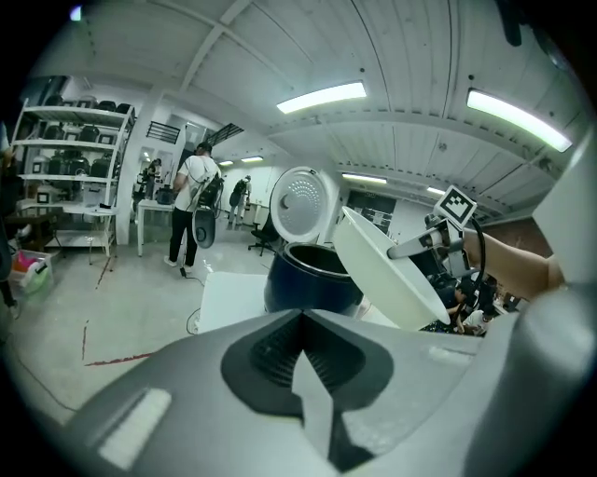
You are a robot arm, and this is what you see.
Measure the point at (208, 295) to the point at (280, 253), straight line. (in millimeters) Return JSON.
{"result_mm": 287}
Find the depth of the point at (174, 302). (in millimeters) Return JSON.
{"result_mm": 1024}
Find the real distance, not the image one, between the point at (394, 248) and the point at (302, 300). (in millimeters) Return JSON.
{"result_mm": 210}
